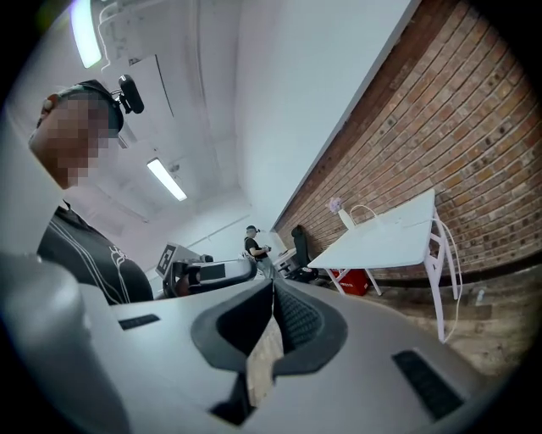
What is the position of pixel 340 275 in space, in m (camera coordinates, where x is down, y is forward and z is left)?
(0.503, 0.974, -0.598)

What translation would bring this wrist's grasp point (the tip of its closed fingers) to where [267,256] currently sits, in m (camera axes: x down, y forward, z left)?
(0.711, 2.303, 0.083)

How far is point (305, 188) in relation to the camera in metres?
1.517

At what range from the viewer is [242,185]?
339.0cm

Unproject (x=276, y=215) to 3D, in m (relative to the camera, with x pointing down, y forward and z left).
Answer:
(-0.024, 2.358, -0.087)

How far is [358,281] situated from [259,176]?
212.3 cm

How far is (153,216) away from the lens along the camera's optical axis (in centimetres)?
293.8

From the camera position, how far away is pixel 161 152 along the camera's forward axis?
5.300 ft

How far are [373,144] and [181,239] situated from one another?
3.962 metres

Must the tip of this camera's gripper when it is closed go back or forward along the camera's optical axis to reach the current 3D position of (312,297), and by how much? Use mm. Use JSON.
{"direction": "back", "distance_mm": 32}

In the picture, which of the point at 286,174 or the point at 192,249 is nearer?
the point at 286,174

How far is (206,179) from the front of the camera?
2.809 meters

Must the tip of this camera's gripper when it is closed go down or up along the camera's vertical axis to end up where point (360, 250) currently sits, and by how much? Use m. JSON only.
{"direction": "down", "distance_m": 0.124}

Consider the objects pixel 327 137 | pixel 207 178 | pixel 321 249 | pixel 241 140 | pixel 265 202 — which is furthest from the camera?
pixel 207 178

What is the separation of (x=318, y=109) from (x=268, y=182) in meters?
1.328

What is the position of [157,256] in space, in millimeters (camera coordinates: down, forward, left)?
(1049, 2653, 3031)

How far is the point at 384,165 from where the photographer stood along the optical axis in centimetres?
64.8

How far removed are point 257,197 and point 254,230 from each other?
739mm

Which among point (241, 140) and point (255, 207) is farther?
point (255, 207)

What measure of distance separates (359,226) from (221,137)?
2.553 metres

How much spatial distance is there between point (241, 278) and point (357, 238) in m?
0.880

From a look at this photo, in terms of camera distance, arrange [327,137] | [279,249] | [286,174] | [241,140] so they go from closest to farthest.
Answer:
[327,137] < [286,174] < [241,140] < [279,249]

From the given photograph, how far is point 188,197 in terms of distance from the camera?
296.6cm

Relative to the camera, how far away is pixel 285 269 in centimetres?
215.8

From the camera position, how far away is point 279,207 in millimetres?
2060

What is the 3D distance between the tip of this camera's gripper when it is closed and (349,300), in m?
0.070

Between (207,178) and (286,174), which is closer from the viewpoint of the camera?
(286,174)
